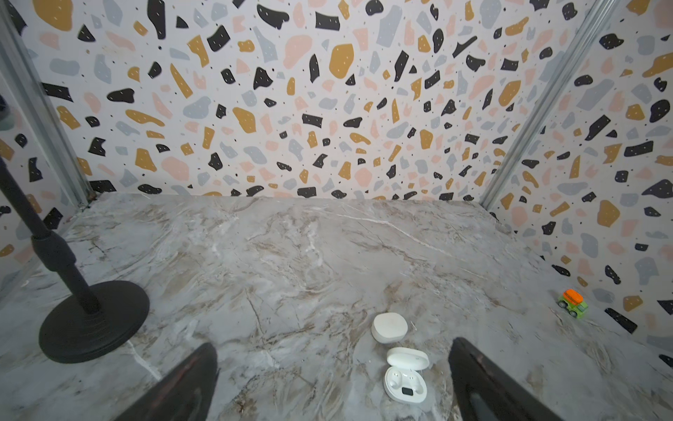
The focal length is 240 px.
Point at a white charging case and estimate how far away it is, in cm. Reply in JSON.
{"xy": [405, 386], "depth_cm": 33.0}
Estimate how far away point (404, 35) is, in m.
0.535
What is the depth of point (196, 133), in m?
0.548
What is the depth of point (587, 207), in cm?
61.9
